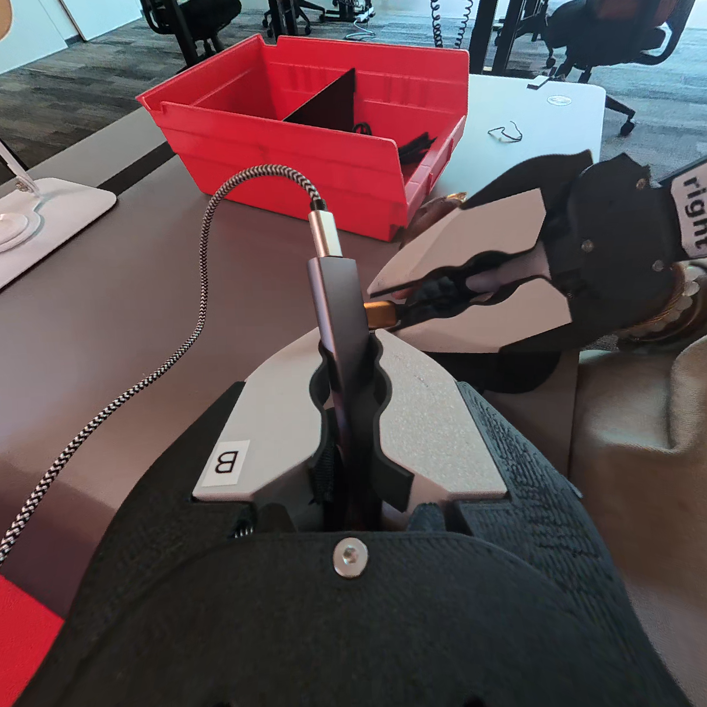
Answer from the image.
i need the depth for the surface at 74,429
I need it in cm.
Estimated at 22.8 cm.

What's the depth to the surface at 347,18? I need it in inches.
About 122.3 in.

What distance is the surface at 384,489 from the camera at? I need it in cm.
7.4 cm, roughly.

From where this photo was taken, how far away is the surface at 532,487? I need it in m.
0.064 m from the camera.

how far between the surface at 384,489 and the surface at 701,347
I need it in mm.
The distance is about 247 mm.

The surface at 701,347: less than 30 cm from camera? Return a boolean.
true

